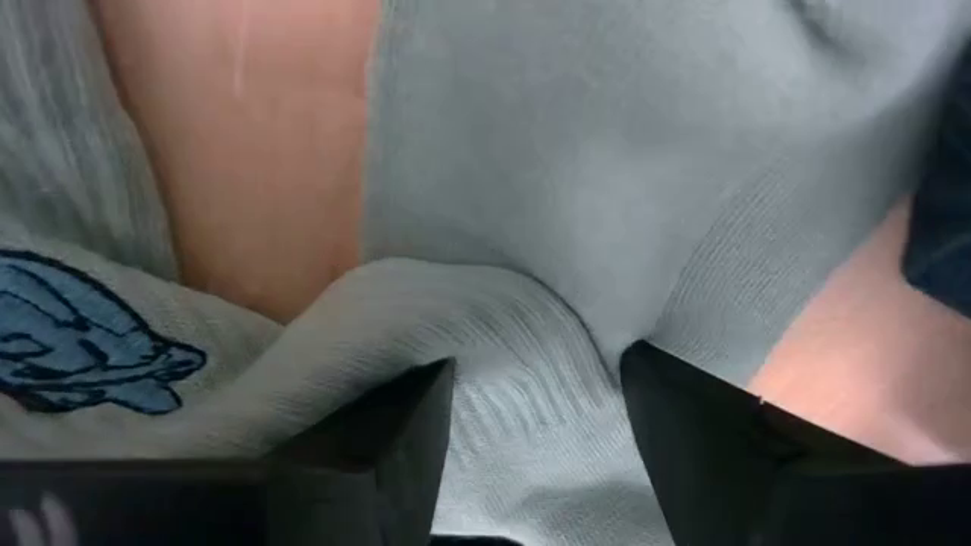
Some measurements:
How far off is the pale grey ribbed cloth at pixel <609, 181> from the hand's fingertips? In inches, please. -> Roughly 1.7 inches
